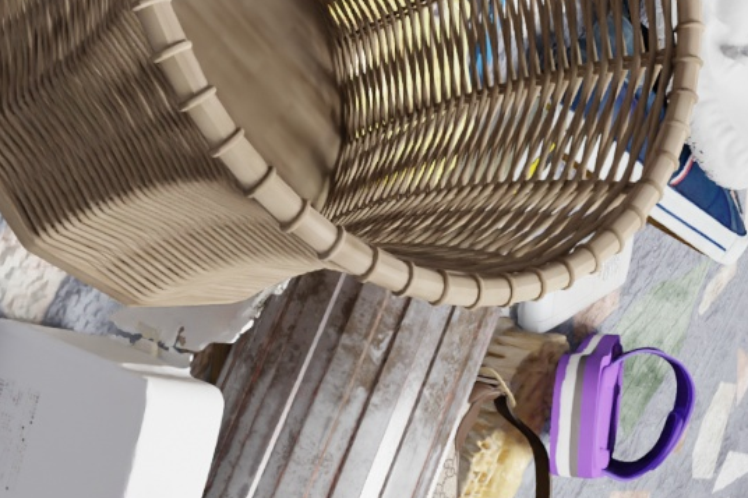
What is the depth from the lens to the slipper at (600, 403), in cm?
92.8
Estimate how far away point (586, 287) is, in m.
0.944
